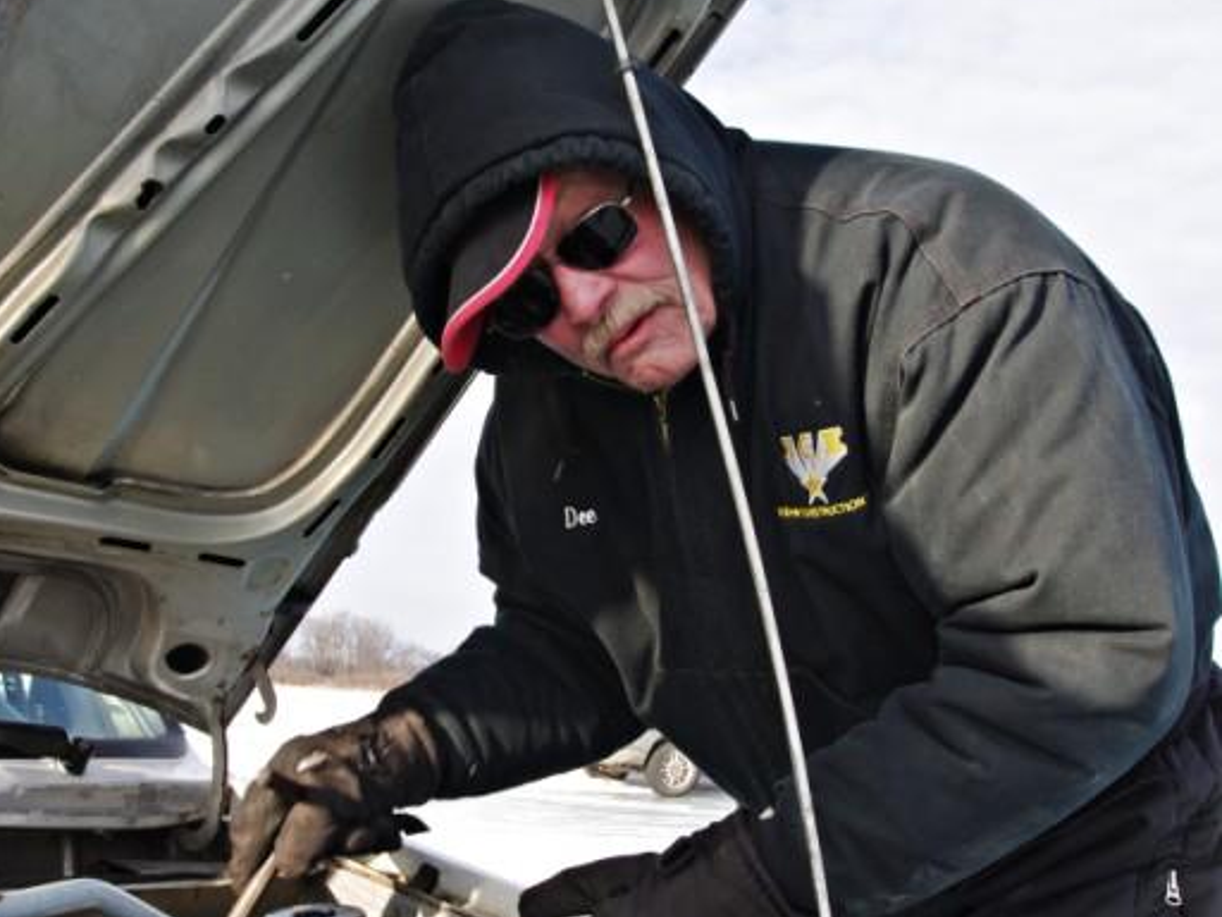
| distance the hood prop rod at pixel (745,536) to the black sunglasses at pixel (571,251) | 1 foot |
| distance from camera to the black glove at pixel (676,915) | 5 feet |
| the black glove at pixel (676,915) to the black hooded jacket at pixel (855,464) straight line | 1 foot |
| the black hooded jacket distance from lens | 5 feet |
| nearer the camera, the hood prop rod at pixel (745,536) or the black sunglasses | the hood prop rod |
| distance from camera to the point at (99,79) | 4 feet |
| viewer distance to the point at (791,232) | 5 feet |
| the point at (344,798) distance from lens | 5 feet |
